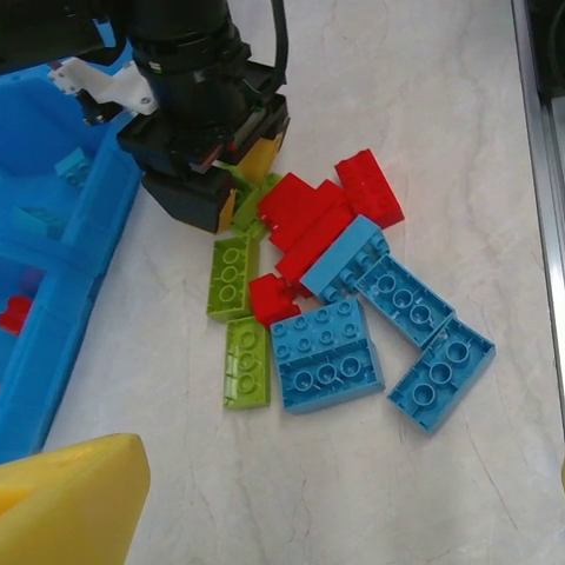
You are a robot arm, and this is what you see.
Where, left or right, would the light blue lego at pixel (450, 365) be in a top-bottom flipped copy of the picture?
right
Sweeping a sheet leftward across the whole view, which ends up covered last: the light blue lego at pixel (450, 365) or the studs-up blue brick at pixel (361, 246)?
the studs-up blue brick
